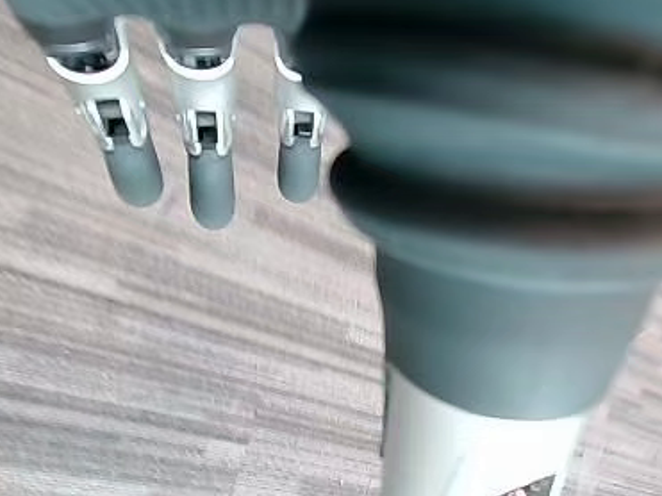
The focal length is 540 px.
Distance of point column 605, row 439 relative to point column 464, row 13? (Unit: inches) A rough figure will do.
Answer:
46 inches
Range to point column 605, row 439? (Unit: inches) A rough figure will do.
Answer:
40 inches
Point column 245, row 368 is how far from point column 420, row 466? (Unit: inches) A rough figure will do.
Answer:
21 inches
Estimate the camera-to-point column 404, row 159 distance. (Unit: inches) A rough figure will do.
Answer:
2 inches
